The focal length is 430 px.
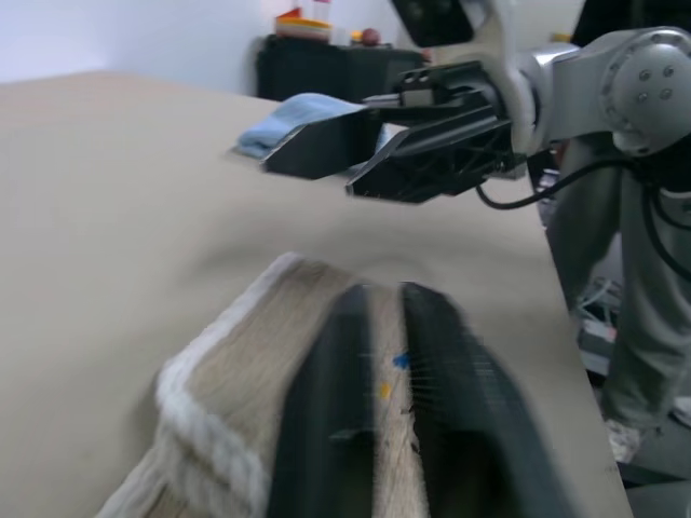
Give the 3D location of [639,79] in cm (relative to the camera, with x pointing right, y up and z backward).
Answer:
(15.7, 9.8, -22.4)

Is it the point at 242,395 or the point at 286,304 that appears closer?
the point at 242,395

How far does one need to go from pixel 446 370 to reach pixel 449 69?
0.174 m

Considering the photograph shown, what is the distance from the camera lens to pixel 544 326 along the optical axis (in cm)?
26.7

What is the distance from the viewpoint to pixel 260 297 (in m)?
0.220

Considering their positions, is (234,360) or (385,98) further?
(385,98)

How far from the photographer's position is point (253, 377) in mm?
173

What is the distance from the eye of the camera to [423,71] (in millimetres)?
207

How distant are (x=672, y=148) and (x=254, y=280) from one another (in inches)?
10.38

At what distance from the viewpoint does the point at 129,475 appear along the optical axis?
151mm

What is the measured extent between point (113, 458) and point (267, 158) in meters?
0.139

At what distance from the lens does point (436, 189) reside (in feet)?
0.657

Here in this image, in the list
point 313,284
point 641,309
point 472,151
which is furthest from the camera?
point 641,309

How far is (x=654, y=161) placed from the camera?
261mm

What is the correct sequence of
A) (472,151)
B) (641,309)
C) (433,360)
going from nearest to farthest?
(433,360)
(472,151)
(641,309)

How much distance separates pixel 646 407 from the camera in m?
0.942

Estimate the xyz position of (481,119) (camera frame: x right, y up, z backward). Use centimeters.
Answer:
(6.0, 6.3, -18.8)

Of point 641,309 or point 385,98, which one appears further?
point 641,309

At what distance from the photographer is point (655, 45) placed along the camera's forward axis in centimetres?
21.9

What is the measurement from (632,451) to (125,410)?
3.828 feet

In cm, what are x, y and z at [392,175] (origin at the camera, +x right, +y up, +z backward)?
(2.0, 3.6, -17.9)

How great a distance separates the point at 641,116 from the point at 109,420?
0.307m

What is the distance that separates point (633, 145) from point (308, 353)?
10.62 inches
